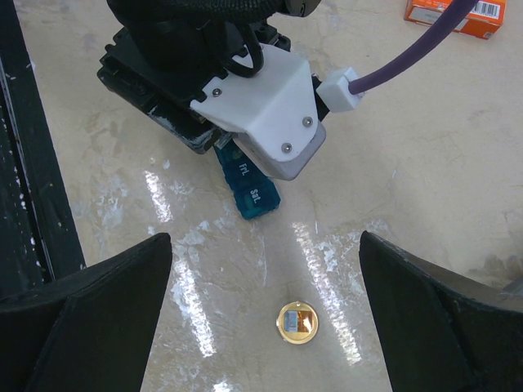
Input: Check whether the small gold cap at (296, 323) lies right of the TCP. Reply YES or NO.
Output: YES
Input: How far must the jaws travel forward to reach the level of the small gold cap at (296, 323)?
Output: around 1.8 cm
